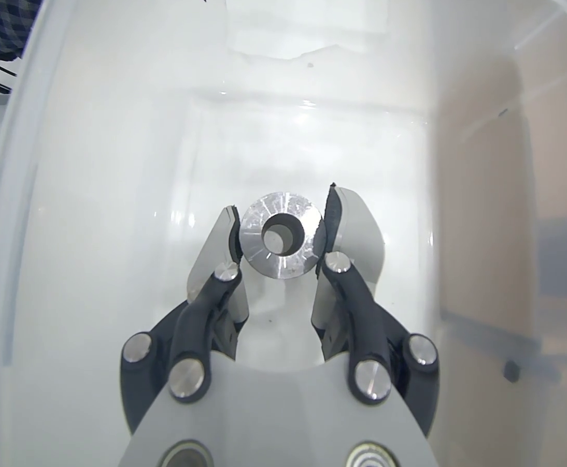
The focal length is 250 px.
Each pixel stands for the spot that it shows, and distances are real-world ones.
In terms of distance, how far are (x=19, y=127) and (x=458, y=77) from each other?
0.194 metres

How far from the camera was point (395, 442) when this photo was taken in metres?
0.051

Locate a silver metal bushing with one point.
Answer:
[280, 241]

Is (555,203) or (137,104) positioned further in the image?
(137,104)

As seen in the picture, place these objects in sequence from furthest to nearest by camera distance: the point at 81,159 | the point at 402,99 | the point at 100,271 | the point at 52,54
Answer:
the point at 402,99 → the point at 100,271 → the point at 81,159 → the point at 52,54

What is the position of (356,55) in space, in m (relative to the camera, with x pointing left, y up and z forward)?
(-0.038, 0.095, 0.119)

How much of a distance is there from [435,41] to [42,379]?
20.8 centimetres

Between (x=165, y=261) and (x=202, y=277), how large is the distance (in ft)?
0.241

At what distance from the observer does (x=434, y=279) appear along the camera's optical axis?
0.159 meters

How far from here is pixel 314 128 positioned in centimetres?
16.2

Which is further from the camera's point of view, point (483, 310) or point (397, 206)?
point (397, 206)

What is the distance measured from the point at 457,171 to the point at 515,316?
85 mm

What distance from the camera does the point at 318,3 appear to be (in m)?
0.092

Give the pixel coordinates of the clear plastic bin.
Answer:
[563, 162]

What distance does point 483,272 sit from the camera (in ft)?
0.411

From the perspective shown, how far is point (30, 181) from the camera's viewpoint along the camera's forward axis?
2.51 inches

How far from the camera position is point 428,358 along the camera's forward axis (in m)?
0.068

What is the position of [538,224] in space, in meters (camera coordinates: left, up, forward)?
(-0.108, 0.003, 0.096)

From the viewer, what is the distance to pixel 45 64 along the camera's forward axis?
0.202 ft
